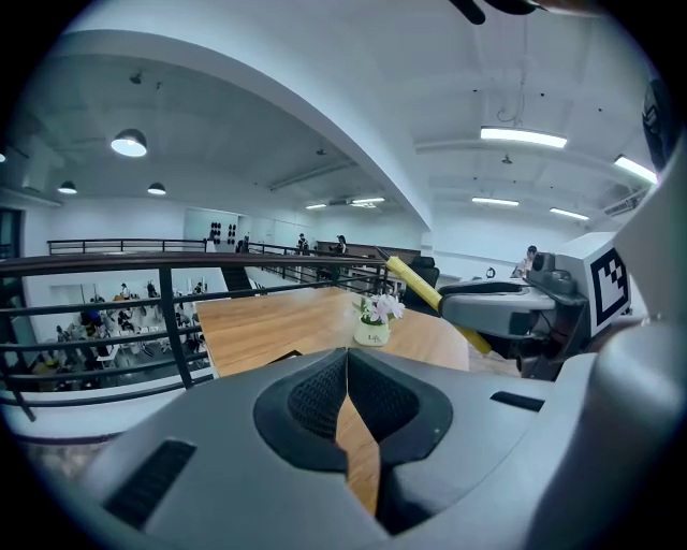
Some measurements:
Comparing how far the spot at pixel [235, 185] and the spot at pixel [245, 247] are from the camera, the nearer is the spot at pixel [235, 185].
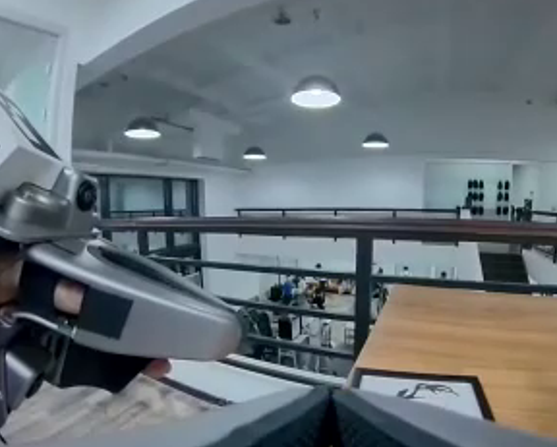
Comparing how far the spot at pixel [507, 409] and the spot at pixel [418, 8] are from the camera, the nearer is the spot at pixel [507, 409].
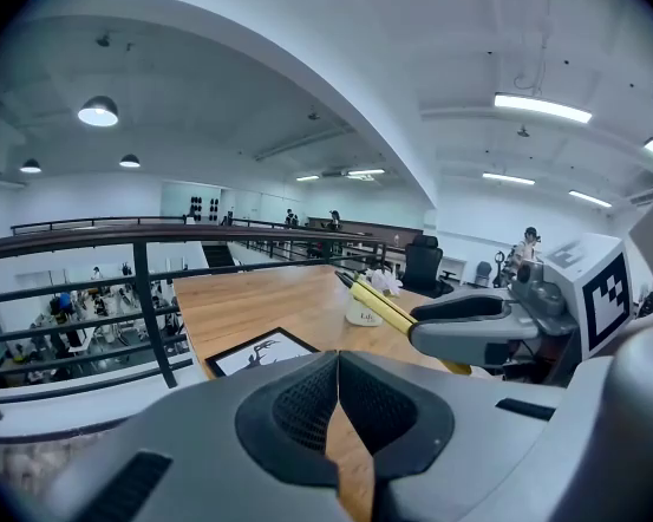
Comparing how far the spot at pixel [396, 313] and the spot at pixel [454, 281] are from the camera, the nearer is the spot at pixel [396, 313].
